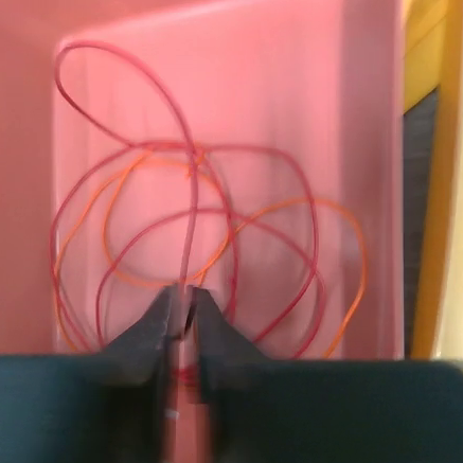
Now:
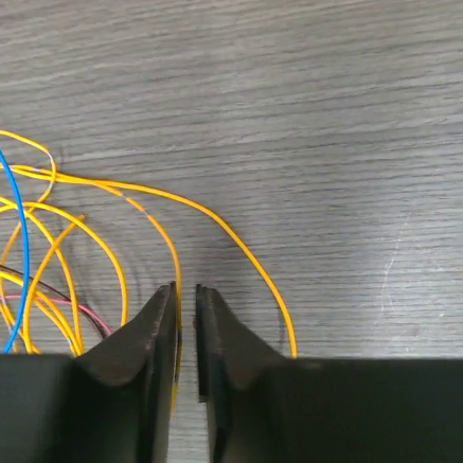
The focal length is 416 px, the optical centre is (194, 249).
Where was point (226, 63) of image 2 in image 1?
out of view
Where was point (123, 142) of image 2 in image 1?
out of view
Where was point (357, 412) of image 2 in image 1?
on the gripper
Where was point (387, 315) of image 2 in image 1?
out of view
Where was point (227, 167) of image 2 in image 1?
out of view
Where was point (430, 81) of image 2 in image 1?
out of view
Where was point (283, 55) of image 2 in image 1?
out of view
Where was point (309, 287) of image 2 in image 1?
out of view
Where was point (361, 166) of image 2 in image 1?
out of view
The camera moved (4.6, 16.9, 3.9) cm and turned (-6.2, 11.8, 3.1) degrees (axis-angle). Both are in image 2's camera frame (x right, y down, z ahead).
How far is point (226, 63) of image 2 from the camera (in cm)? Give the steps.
Match in image 1: out of view, so can't triangulate
Depth ≈ 15.9 cm
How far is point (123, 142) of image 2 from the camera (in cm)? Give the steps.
Match in image 1: out of view, so can't triangulate
Depth ≈ 16.9 cm
